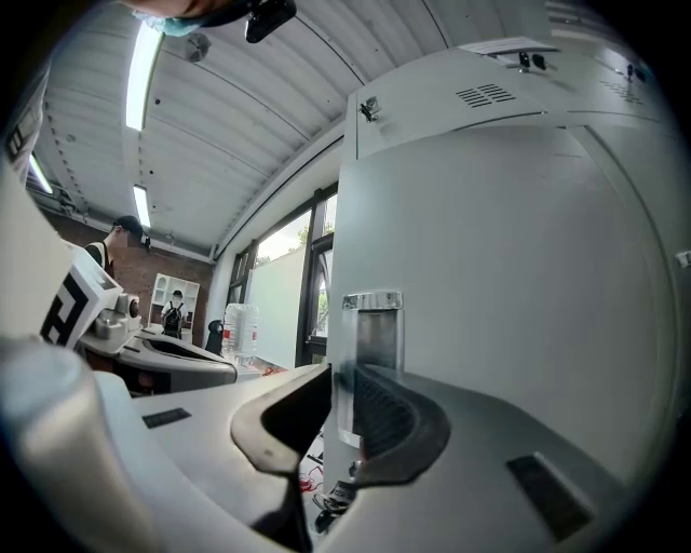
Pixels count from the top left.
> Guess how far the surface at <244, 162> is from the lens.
~4.7 ft
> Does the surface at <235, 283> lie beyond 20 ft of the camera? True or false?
False
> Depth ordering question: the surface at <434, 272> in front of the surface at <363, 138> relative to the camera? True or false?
True
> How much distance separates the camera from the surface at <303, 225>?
~5.7 ft
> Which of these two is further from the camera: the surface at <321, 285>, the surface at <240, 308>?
The surface at <321, 285>
